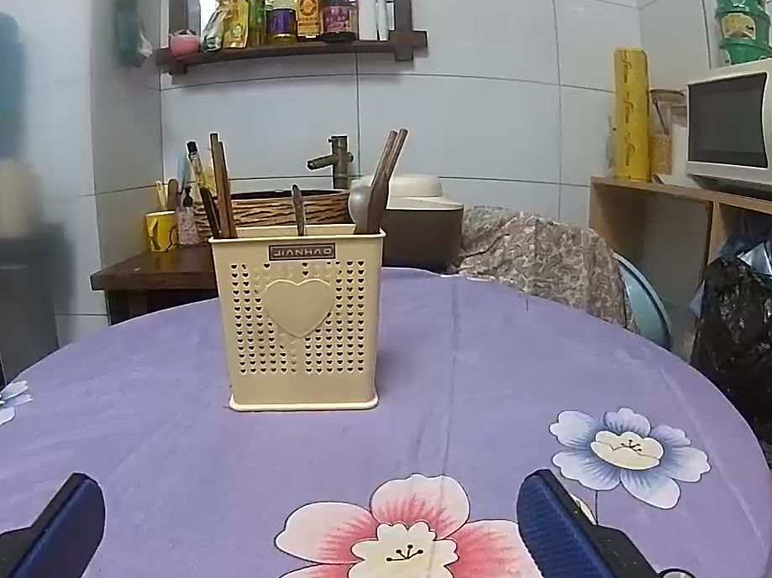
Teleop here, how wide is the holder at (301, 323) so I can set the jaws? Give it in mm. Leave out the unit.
131

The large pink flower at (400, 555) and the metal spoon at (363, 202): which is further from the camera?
metal spoon

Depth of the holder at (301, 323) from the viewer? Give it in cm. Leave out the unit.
42.9

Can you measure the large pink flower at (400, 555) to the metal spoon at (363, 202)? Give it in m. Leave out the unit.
0.296

